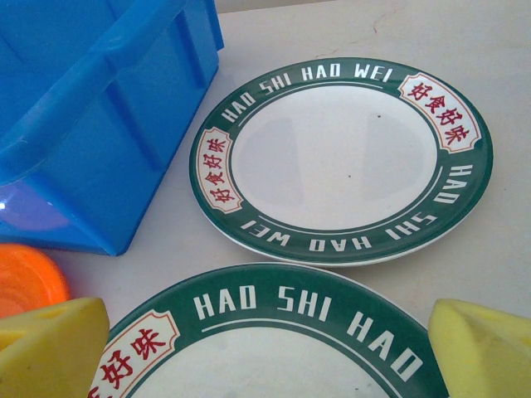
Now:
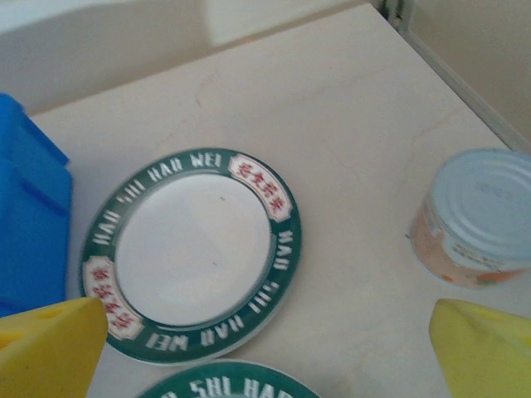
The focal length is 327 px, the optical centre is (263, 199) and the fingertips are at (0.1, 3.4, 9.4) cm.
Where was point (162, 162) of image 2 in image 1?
[321, 65]
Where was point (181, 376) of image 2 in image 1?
[271, 271]
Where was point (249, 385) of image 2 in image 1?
[358, 323]
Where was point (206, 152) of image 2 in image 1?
[376, 65]
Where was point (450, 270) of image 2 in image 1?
out of view
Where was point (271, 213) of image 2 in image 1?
[443, 143]
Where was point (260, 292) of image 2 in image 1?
[407, 222]
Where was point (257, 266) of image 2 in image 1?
[407, 193]
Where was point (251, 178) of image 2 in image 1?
[427, 102]
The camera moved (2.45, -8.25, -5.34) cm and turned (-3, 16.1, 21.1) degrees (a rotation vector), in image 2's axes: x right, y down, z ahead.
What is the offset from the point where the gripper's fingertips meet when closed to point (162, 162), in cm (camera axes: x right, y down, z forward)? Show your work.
Match in image 1: (321, 65)
Lens distortion: small
Corrected for the turn = (321, 65) rotated by (3, -16.1, -21.1) degrees = (173, 48)
Disparity in y = 48 - 162 = -114 px
Pixels from centre = 48 - 199 = -151 px
Depth = (focal length × move down - pixels from centre × move ahead) / disparity = (327 × (-8.25) - (-151) × (-5.34)) / (-114) = (-2697.75 - 806.34) / (-114) = -3504.09 / (-114) = 30.7 cm
Right of the camera = (x - centre x) × depth / focal length = (162 - 263) × 30.7 / 327 = -9.5 cm
Down from the camera = (y - centre y) × depth / focal length = (162 - 199) × 30.7 / 327 = -3.5 cm
From the fingertips = (right, down, depth) - fingertips = (-9.5, -3.5, 30.7) - (0.1, 3.4, 9.4) = (-9.6, -6.9, 21.3) cm
Would closing now pinch that exact spot? no
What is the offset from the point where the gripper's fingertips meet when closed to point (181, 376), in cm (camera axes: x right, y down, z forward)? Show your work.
Match in image 1: (271, 271)
Lens distortion: small
Corrected for the turn = (271, 271) rotated by (3, -16.1, -21.1) degrees = (203, 264)
Disparity in y = 264 - 376 = -112 px
Pixels from centre = 264 - 199 = 65 px
Depth = (focal length × move down - pixels from centre × move ahead) / disparity = (327 × (-8.25) - 65 × (-5.34)) / (-112) = (-2697.75 - (-347.1)) / (-112) = -2350.65 / (-112) = 21.0 cm
Right of the camera ≈ -5.4 cm
Down from the camera ≈ 11.5 cm
From the fingertips = (right, down, depth) - fingertips = (-5.4, 11.5, 21.0) - (0.1, 3.4, 9.4) = (-5.5, 8.1, 11.6) cm
Would closing now pinch that exact spot? no
